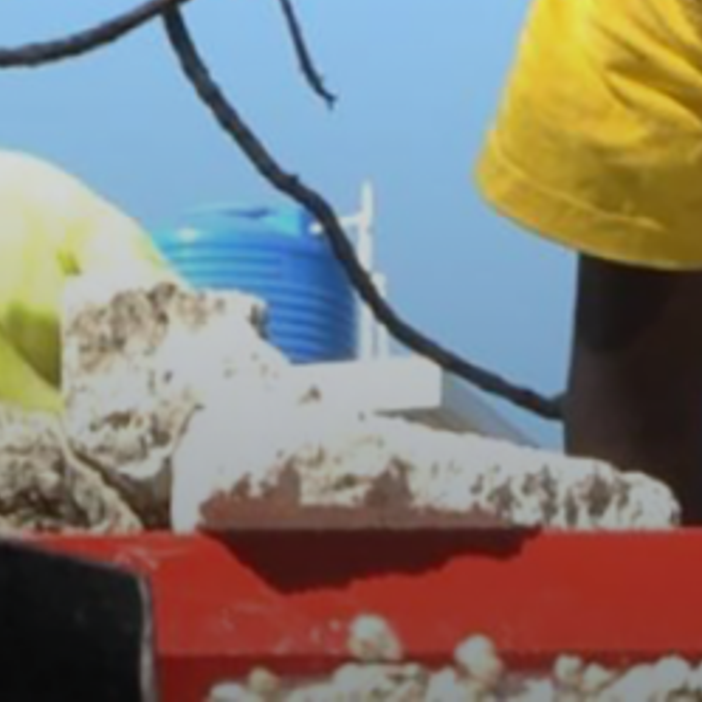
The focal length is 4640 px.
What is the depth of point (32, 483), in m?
2.493
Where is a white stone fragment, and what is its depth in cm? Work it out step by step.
Location: (393, 477)
Endpoints: (179, 460), (675, 506)
Size in the image = sqrt((675 - 179)**2 + (506 - 460)**2) = 498 px
Real size ~ 24.1 cm
Distance from the camera = focal length * real size / size in the image = 4640 * 24.1 / 498 = 224.5 cm
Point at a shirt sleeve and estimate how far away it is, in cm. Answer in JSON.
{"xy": [635, 54], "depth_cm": 259.8}
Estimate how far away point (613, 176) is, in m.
2.656
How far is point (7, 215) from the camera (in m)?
3.368
